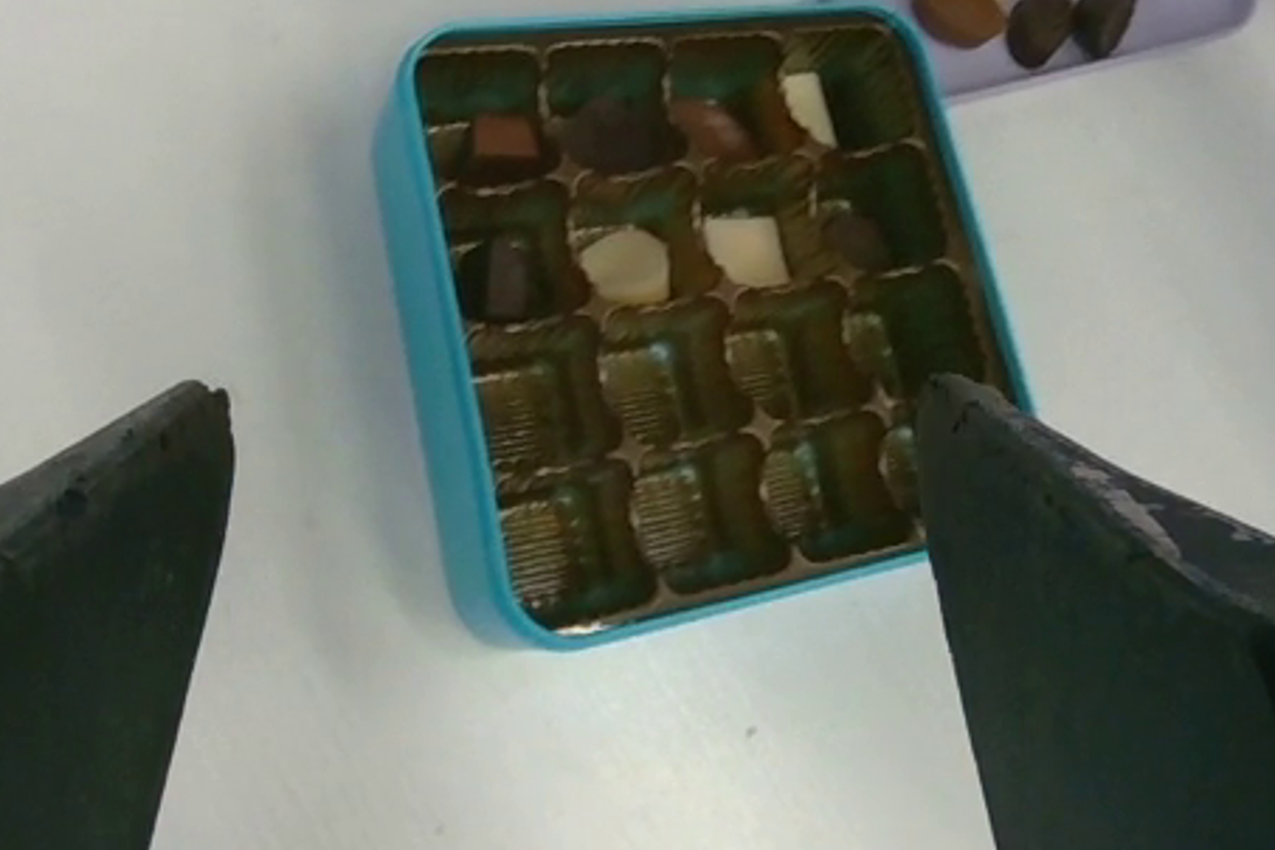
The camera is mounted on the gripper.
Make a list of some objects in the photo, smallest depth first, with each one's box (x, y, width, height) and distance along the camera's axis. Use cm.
- chocolate piece: [456, 236, 87, 88]; 37.4 cm
- chocolate piece: [459, 113, 87, 70]; 37.8 cm
- chocolate piece: [560, 96, 110, 79]; 39.2 cm
- chocolate piece: [667, 99, 90, 64]; 41.3 cm
- chocolate piece: [822, 211, 70, 62]; 42.3 cm

